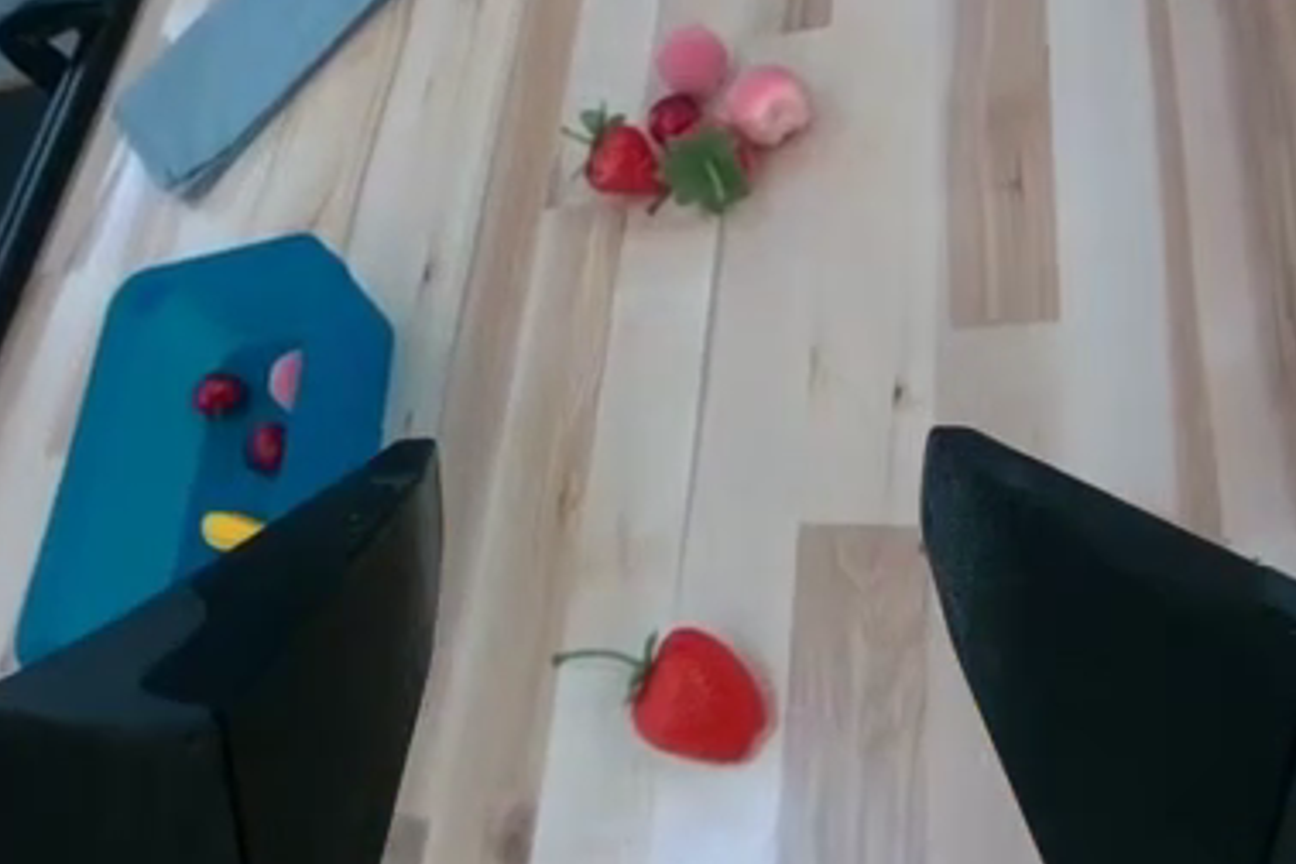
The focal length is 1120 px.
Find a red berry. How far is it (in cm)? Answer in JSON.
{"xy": [214, 399], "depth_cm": 53.4}
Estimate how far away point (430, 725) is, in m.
0.43
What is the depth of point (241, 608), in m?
0.07
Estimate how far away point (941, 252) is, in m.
0.42
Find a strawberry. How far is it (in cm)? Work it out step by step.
Position in the image: (694, 690)
Endpoints: (636, 724), (711, 635)
Size in the image = √((711 − 636)² + (724 − 635)²) = 116 px
Real size ≈ 3.8 cm
Distance from the camera = focal length × real size ÷ size in the image = 1120 × 3.8 ÷ 116 = 36.7 cm
